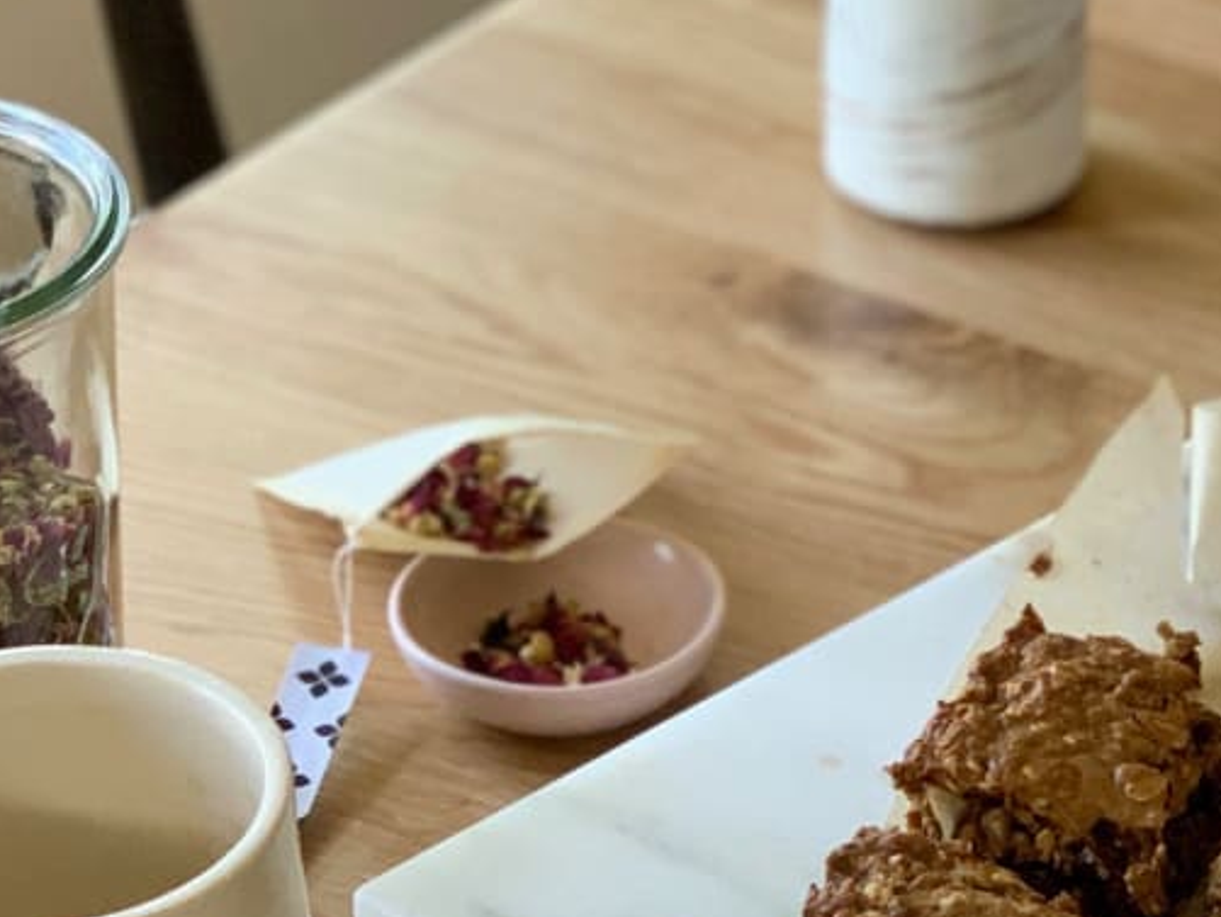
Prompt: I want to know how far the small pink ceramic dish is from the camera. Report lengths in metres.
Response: 1.21

